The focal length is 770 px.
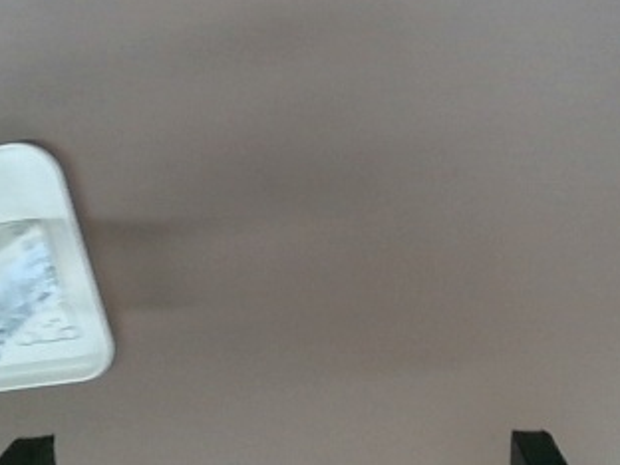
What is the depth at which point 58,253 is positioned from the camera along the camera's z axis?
2.162 feet

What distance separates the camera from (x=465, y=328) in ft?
2.126

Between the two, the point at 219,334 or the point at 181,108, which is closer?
the point at 181,108

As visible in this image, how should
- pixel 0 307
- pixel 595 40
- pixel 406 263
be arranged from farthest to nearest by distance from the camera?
1. pixel 406 263
2. pixel 0 307
3. pixel 595 40

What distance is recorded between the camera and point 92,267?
669 mm

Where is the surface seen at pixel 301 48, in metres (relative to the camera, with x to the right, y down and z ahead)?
(-0.007, -0.140, 0.576)

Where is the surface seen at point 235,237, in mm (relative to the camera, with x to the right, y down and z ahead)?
(-61, 3, 642)

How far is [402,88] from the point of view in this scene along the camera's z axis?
578mm

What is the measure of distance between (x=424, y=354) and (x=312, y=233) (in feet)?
0.469

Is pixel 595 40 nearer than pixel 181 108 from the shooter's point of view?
Yes

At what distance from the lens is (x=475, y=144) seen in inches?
23.12

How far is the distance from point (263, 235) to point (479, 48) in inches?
9.01

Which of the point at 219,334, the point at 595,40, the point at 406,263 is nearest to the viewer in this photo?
the point at 595,40

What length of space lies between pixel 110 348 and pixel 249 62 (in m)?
0.284

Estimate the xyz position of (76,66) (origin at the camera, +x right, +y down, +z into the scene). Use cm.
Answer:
(-18.4, -13.1, 60.3)

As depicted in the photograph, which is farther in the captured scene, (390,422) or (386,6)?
(390,422)

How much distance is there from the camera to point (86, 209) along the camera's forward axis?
64.9cm

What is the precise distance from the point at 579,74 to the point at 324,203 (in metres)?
0.220

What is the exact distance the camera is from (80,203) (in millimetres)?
648

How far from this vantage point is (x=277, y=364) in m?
0.684

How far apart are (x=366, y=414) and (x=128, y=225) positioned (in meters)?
0.264

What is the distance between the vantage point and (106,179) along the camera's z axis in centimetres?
63.6

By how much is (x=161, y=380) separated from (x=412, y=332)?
0.229m
